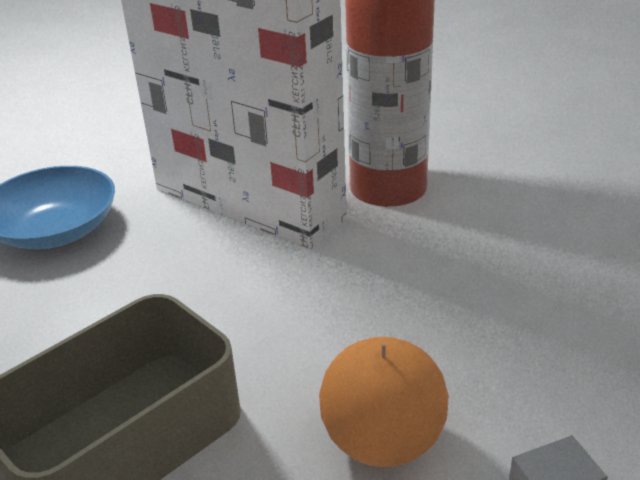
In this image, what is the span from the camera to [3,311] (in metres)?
0.65

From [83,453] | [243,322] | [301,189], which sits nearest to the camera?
[83,453]

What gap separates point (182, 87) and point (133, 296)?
18.7 centimetres

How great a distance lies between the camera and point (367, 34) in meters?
0.67

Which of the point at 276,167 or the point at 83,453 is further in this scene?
the point at 276,167

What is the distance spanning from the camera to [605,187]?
2.518ft

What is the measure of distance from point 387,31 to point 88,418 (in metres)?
0.38

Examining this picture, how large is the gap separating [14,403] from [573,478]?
1.147 ft

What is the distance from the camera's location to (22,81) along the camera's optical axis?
1.03 m

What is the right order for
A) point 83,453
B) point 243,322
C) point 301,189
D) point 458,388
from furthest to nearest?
point 301,189 → point 243,322 → point 458,388 → point 83,453

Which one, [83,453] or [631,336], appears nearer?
[83,453]

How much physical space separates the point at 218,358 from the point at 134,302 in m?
0.07

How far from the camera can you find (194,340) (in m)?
0.56

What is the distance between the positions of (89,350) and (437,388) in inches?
9.37

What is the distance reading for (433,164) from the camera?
0.82 meters

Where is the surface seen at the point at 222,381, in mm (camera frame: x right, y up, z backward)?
(-63, -91, -514)

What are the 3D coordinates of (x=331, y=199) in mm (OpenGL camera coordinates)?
(10, 36, -707)

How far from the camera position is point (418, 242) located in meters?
0.71

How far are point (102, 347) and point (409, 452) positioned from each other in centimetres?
22.5

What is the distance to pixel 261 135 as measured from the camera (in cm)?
66.9

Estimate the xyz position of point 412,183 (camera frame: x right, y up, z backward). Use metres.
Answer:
(0.087, 0.053, -0.748)

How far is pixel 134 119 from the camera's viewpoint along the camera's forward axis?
930 mm

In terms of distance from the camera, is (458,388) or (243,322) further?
(243,322)
